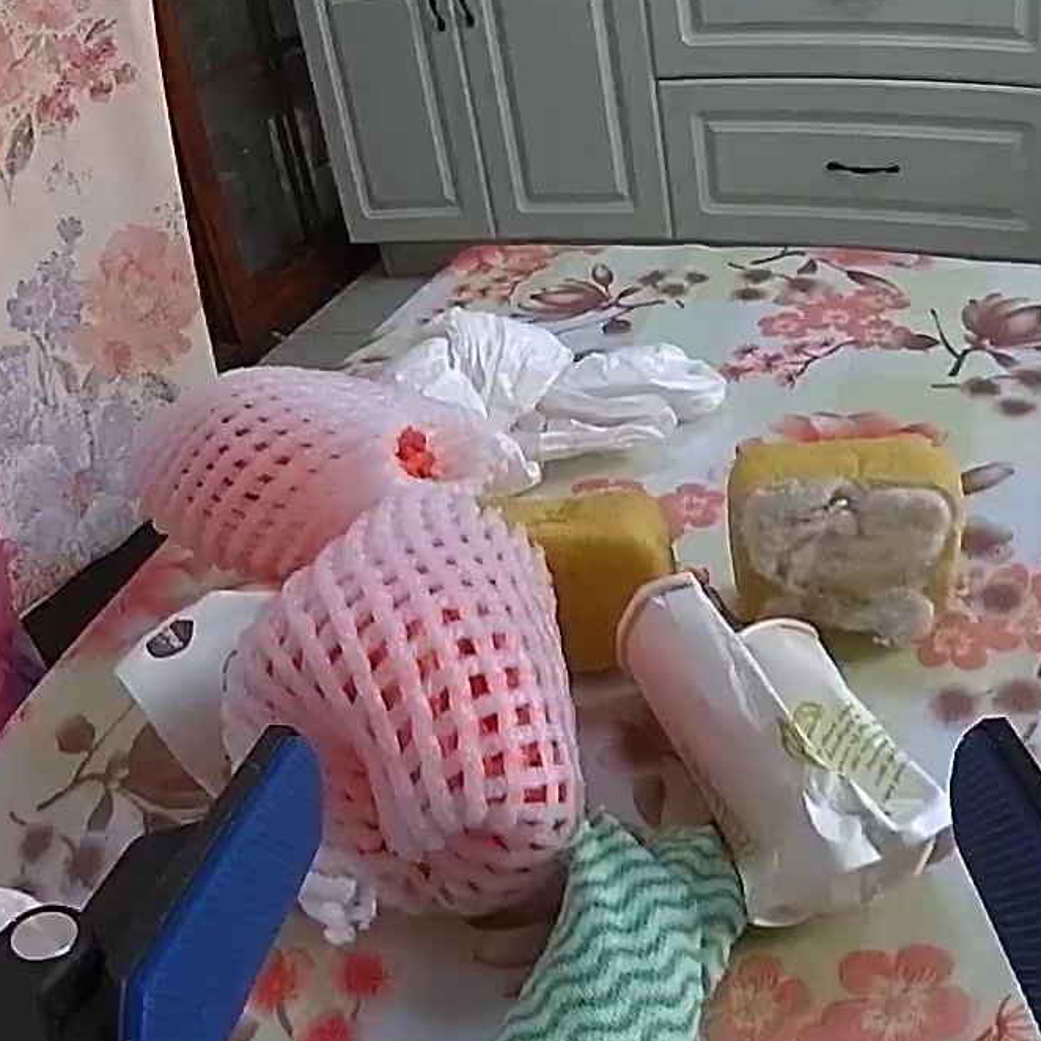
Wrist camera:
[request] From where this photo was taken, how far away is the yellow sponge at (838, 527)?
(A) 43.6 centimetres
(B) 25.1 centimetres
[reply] (B) 25.1 centimetres
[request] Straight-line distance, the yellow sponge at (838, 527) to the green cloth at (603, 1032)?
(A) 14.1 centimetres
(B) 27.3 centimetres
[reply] (A) 14.1 centimetres
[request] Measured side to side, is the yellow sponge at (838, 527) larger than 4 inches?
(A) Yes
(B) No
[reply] (B) No
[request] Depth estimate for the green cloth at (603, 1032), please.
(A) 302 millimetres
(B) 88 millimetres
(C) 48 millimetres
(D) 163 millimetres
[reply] (D) 163 millimetres
